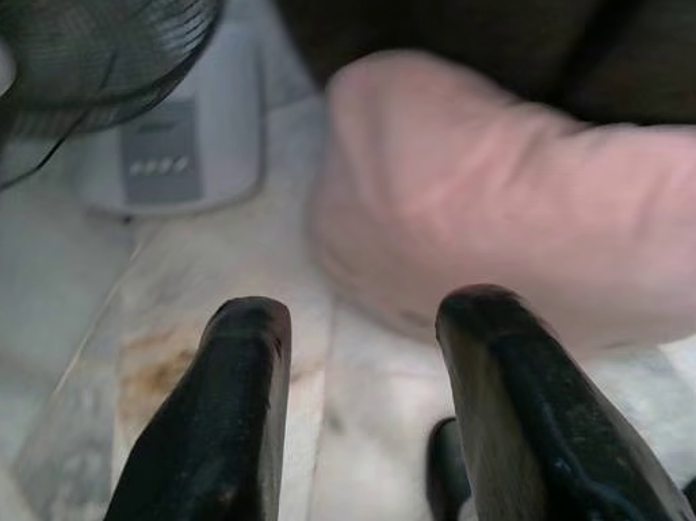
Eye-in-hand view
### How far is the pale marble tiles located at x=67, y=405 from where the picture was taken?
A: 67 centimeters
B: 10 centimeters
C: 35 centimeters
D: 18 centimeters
A

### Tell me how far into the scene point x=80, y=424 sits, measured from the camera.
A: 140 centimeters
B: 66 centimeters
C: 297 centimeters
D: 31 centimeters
B

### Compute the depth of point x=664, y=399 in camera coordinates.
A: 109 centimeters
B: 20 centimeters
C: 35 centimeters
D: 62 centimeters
D

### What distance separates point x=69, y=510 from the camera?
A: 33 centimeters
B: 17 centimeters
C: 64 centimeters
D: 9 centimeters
C

